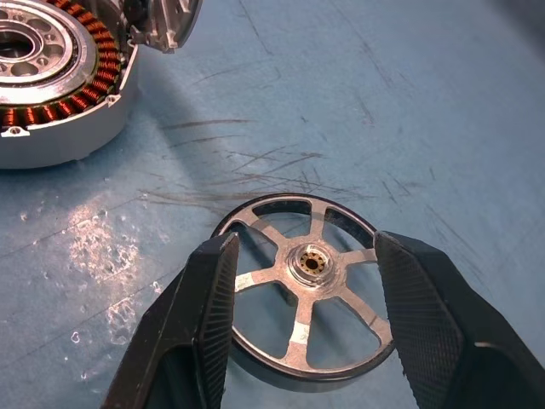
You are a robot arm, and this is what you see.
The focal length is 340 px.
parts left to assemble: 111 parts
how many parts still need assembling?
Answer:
111 parts
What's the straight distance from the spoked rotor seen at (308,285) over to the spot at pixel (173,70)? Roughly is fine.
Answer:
The spot at pixel (173,70) lies at a distance from the spoked rotor seen at (308,285) of about 14 centimetres.
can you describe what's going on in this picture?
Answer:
two black gripper fingers are on either side of a round metal part with spokes and a dark rim, on a scuffed blue surface. at the top left there's part of a silver motor-like housing with a ring of copper windings. a shiny metal piece sits at the top edge next to it.
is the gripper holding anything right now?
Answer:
its fingers are on either side of the spoked metal wheel, but it's hard to tell if they're actually gripping it.
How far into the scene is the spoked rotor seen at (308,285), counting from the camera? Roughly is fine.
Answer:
The distance from the camera to the spoked rotor seen at (308,285) is 15 centimetres.
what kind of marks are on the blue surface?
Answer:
it has dark scratches and scuff marks on it.
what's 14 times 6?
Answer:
84
